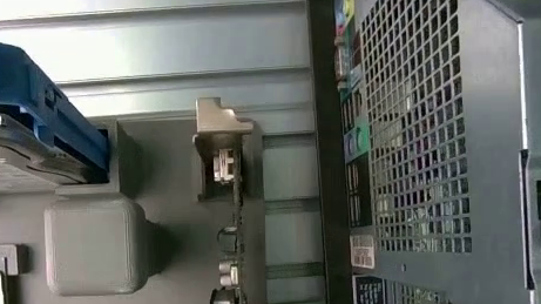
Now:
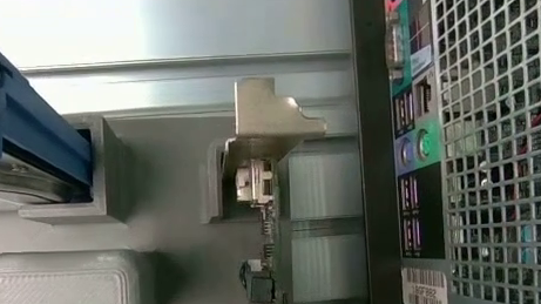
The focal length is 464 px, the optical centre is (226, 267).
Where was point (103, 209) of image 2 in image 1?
[117, 188]
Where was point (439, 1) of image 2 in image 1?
[364, 32]
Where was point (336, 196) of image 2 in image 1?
[301, 181]
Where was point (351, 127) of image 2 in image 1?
[311, 126]
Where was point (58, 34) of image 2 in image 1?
[83, 55]
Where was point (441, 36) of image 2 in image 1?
[366, 58]
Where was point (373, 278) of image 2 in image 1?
[328, 245]
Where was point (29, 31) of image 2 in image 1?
[61, 53]
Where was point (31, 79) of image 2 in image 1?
[62, 90]
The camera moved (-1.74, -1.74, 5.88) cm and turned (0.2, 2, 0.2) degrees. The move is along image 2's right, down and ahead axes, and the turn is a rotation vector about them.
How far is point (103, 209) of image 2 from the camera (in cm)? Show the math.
In image 1: (117, 188)
Lens distortion: small
Corrected for the turn = (117, 188) rotated by (-0.2, -2, -0.2) degrees = (100, 189)
Disparity in y = 189 - 209 = -20 px
Pixels from centre = 189 - 267 = -78 px
Depth = (focal length * move down - pixels from centre * move ahead) / disparity = (464 * (-1.74) - (-78) * 5.88) / (-20) = (-807.36 - (-458.64)) / (-20) = -348.72 / (-20) = 17.4 cm
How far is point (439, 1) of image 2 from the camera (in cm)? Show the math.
In image 1: (364, 32)
Lens distortion: small
Corrected for the turn = (364, 32) rotated by (-0.2, -2, -0.2) degrees = (346, 36)
Disparity in x = 346 - 439 = -93 px
Pixels from centre = 346 - 226 = 120 px
Depth = (focal length * move right - pixels from centre * move ahead) / disparity = (464 * (-1.74) - 120 * 5.88) / (-93) = (-807.36 - 705.6) / (-93) = -1512.96 / (-93) = 16.3 cm
